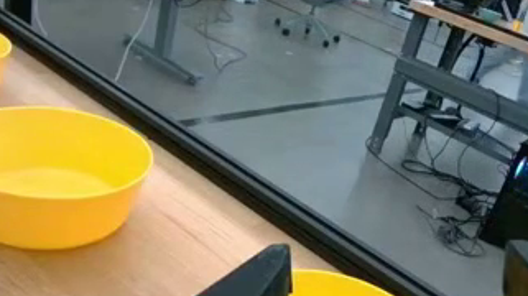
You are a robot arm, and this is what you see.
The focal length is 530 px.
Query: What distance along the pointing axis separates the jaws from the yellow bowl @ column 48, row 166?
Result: ~0.260 metres
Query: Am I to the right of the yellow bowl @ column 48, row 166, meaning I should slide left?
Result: yes
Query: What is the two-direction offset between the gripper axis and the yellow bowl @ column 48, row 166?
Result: 0.222 metres to the left and 0.072 metres down
